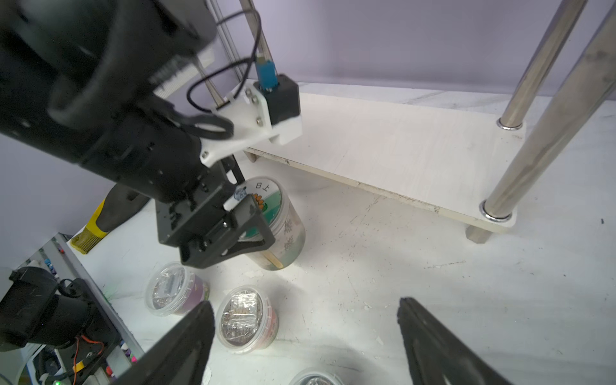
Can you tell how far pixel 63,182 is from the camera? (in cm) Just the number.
54.4
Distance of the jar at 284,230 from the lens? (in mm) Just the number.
243
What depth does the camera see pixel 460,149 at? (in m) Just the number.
0.326
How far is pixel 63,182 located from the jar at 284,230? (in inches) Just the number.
26.0
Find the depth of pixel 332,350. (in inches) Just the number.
10.8
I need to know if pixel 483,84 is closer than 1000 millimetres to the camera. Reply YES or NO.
YES.
